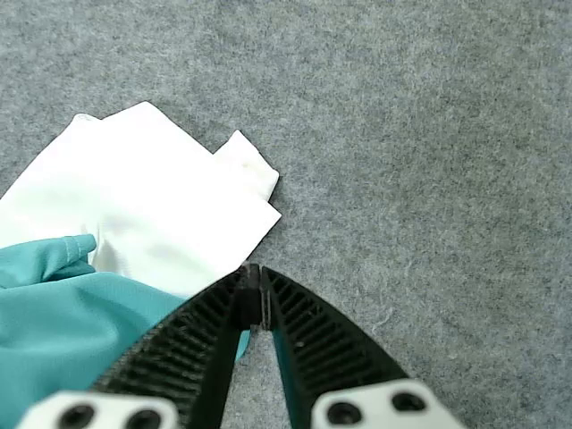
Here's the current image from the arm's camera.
From where this photo was taken, how far away is the white shirt at pixel (151, 206) in centimetres? Return JSON.
=> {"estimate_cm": 23.3}
Which of pixel (405, 79) and the teal shirt at pixel (63, 313) is at the front, depth-wise? Return JSON.
=> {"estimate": "teal shirt at pixel (63, 313)"}
Give me the depth of pixel (21, 56). (in centimetres) Return JSON.
=> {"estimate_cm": 24.7}
Is pixel (394, 138) less than 20 cm out from the lens? Return JSON.
=> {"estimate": false}
How far off is pixel (561, 222) from whoever took this picture in centimetres? Return JSON.
=> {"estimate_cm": 24.5}
